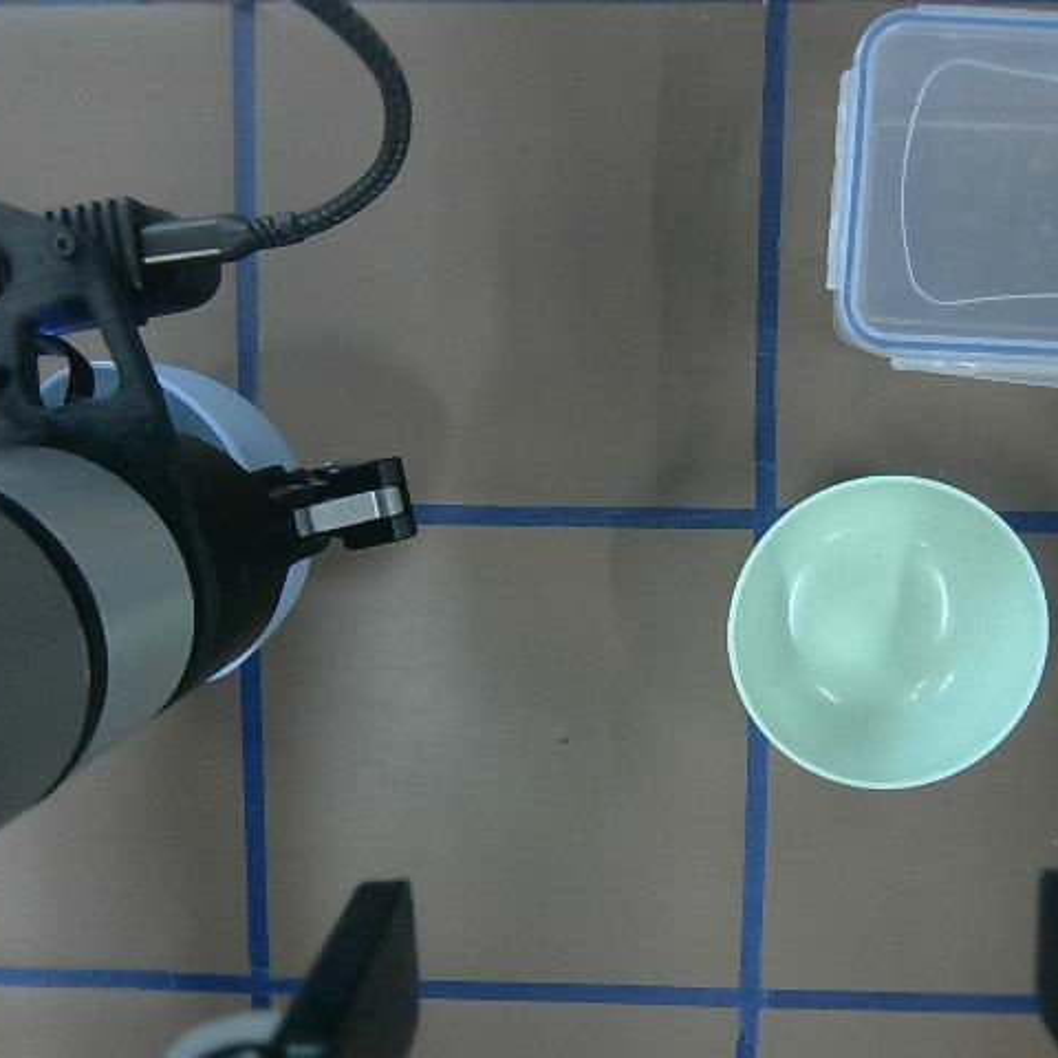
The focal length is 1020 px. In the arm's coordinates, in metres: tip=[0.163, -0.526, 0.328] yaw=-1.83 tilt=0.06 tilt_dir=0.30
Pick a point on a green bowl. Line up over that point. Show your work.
Green bowl: at (887, 622)
Where the gripper would land: (695, 623)
Error right in the image ≈ 0.090 m
Error up in the image ≈ 0.001 m
Image right, in the arm's axes = (cos(yaw), sin(yaw)) = (cos(-1.83), sin(-1.83)) = (-0.256, -0.967)
Image up, in the arm's axes = (-sin(yaw), cos(yaw)) = (0.967, -0.256)
Move = error right * image right + error up * image up = 0.090 * (-0.256, -0.967) + 0.001 * (0.967, -0.256) = (-0.022, -0.087) m
Goal = tip + move = (0.163, -0.526) + (-0.022, -0.087) = (0.141, -0.613) m
Length of the move = sqrt((-0.022)^2 + (-0.087)^2) = 0.090 m
Lined up already (within 0.02 m)? 0.090 >= 0.02, so no
